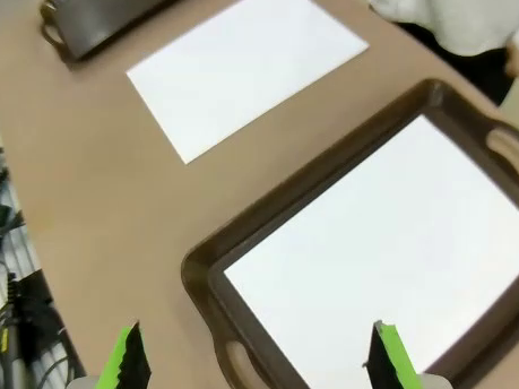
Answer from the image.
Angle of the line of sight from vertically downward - 26 degrees
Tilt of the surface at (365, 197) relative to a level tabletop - 2 degrees
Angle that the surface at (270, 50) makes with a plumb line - 89 degrees
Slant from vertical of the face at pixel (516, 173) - 83 degrees
